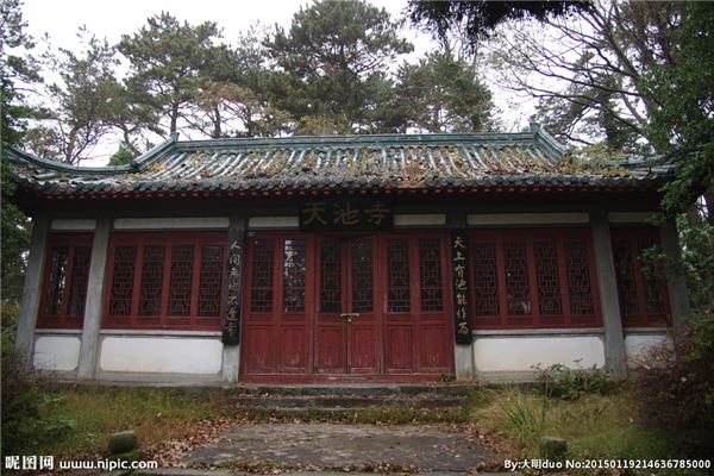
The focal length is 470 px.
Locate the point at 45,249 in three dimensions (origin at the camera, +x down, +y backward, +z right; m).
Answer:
(0.19, -8.09, -5.34)

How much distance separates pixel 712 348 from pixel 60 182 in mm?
8452

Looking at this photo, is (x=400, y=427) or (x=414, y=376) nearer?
(x=400, y=427)

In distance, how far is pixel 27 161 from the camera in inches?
310

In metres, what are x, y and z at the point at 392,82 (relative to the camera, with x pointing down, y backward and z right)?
(-5.94, -18.03, 1.34)

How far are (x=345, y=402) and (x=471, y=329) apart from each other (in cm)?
229

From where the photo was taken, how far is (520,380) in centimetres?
711

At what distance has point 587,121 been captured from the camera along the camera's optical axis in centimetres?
1614

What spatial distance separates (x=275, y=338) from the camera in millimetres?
7660

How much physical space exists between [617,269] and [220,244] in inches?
257

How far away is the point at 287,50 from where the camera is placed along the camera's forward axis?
1881 cm

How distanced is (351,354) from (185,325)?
9.08 feet

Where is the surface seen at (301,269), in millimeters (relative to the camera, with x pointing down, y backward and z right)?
(528, -7887, -926)

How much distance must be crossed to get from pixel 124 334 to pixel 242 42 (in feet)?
53.3

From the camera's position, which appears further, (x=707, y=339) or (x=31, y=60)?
(x=31, y=60)

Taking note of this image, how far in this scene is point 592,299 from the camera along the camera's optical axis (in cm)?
750

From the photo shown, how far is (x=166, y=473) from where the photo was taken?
415 cm

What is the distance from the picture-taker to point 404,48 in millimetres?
18500

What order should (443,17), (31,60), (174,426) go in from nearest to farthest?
(443,17)
(174,426)
(31,60)

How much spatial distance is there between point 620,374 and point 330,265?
187 inches

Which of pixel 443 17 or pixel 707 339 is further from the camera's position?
pixel 443 17

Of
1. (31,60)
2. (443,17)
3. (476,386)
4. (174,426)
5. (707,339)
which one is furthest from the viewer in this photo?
(31,60)

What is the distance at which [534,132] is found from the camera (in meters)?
10.1
